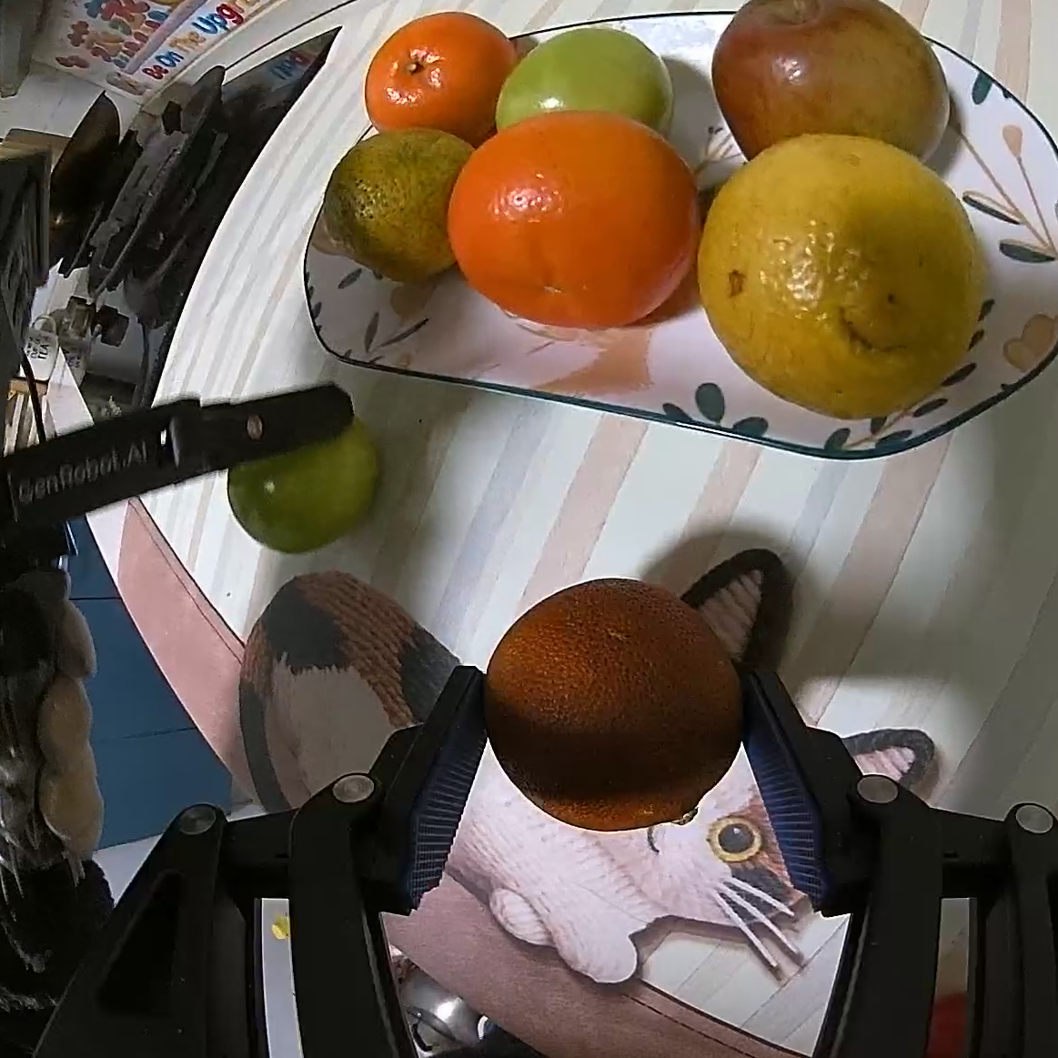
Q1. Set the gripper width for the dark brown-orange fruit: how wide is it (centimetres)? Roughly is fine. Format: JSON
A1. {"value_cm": 5}

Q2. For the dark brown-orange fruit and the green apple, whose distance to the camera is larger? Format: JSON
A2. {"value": "green apple"}

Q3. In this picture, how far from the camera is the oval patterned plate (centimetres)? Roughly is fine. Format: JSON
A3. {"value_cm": 10}

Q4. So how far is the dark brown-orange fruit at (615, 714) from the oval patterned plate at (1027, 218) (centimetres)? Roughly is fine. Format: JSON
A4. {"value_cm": 16}

